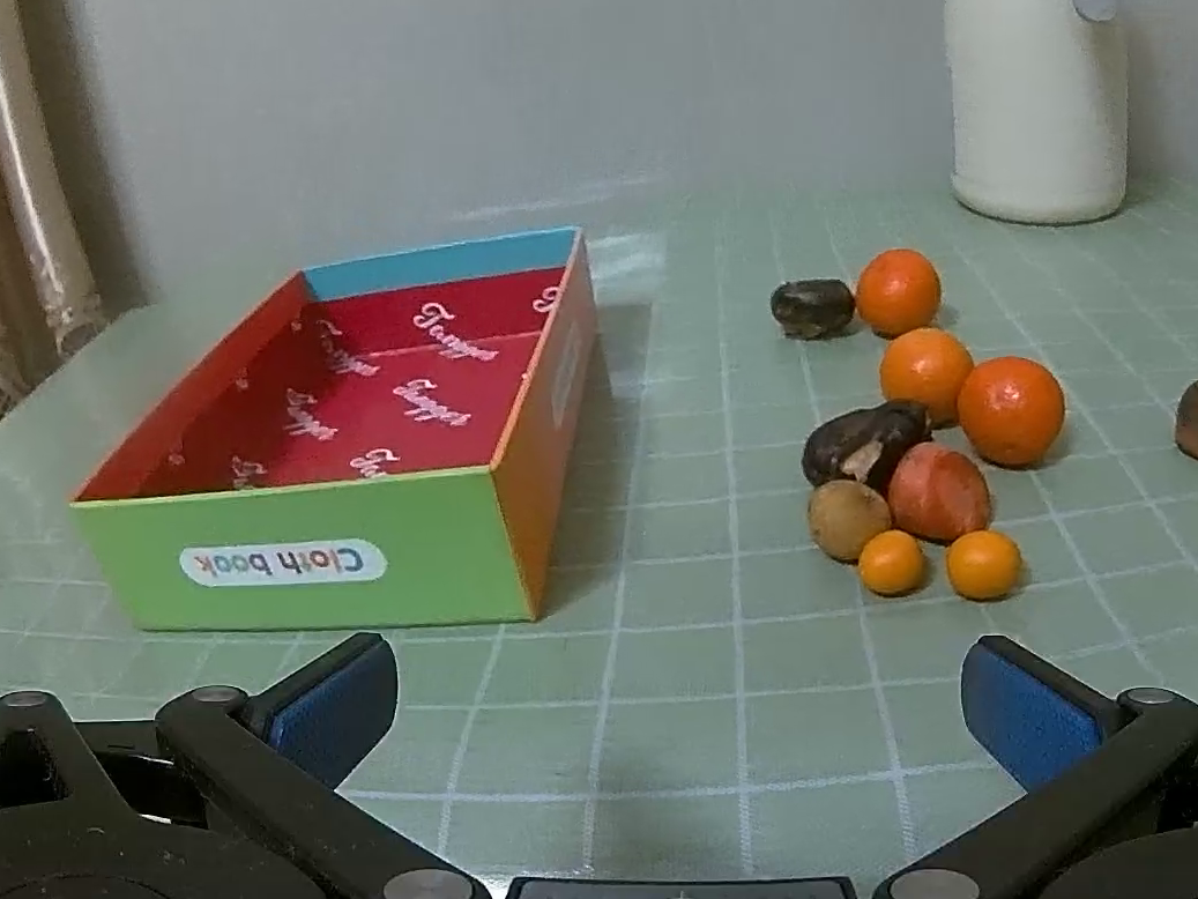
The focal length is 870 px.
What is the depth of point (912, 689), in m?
0.216
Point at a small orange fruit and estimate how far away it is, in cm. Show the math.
Pixel: (898, 290)
Endpoints: (856, 307), (938, 275)
Apparent size = √((938 − 856)² + (307 − 275)²) = 88 px
Actual size ≈ 4.2 cm
Distance = focal length × actual size ÷ apparent size = 870 × 4.2 ÷ 88 = 41.5 cm
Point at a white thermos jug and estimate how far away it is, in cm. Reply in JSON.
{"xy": [1032, 8], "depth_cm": 44.5}
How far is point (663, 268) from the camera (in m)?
0.531
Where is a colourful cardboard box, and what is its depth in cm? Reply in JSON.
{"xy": [409, 379], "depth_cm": 42.9}
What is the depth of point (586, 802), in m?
0.197
